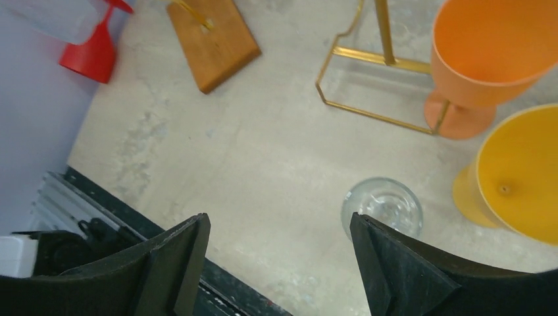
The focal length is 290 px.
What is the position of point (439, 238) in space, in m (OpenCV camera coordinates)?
(0.173, 0.086, 0.317)

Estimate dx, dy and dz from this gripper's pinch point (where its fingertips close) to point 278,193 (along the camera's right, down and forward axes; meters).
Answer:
(-0.006, 0.018, 0.255)

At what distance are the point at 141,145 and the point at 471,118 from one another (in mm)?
517

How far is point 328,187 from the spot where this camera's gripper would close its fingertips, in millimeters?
236

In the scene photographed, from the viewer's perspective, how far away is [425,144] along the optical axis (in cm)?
33.9

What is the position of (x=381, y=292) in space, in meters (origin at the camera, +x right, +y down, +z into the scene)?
(0.033, 0.044, 0.097)

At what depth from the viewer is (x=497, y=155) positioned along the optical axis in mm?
207

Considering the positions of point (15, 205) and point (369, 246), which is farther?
point (15, 205)

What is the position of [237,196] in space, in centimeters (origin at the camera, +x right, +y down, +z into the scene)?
(-6.9, 5.2, 42.8)

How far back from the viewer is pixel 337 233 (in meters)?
0.362

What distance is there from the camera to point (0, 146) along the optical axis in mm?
531

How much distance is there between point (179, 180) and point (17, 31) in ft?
1.283

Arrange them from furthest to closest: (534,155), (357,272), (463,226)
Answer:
(357,272)
(463,226)
(534,155)

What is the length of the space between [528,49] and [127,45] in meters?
0.651

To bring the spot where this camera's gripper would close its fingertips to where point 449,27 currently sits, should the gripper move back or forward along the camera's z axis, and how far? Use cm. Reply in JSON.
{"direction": "forward", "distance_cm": 6.7}

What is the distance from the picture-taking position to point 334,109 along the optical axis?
39.1cm

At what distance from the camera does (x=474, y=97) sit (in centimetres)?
20.9

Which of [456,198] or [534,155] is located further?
[456,198]

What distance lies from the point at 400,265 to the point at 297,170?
316 mm

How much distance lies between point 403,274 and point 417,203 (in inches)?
10.40

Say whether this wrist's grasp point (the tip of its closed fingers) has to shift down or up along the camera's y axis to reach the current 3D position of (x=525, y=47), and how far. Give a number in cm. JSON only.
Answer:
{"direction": "up", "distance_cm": 11.0}

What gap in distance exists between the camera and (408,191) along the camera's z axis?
0.321 metres

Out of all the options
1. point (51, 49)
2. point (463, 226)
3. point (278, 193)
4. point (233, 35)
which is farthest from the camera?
point (51, 49)

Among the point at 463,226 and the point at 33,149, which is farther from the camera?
the point at 33,149

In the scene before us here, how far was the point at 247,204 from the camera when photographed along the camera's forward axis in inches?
16.49

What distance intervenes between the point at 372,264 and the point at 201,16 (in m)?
0.499

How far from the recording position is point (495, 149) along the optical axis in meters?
0.202
